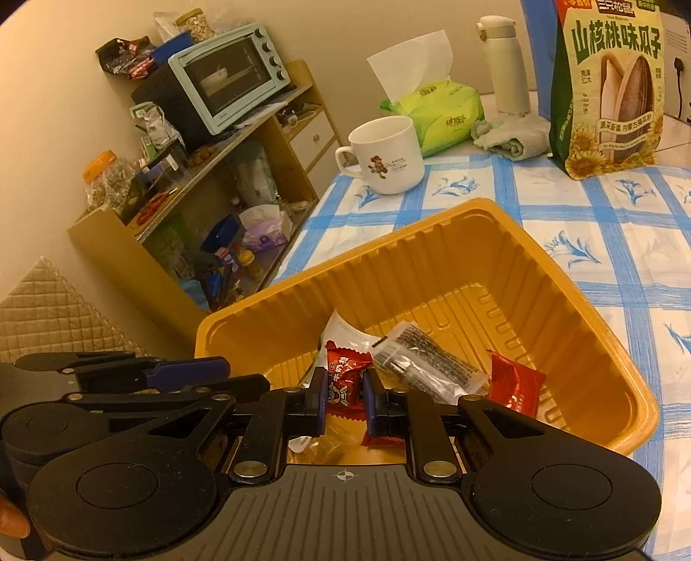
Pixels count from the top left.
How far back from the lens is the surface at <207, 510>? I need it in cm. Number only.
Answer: 4.3
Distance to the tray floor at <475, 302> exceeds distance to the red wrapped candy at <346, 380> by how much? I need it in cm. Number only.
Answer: 12.4
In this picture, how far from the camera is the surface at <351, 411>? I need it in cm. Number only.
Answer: 13.1
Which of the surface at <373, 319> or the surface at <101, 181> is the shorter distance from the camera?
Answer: surface at <373, 319>
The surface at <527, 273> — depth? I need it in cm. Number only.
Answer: 19.6
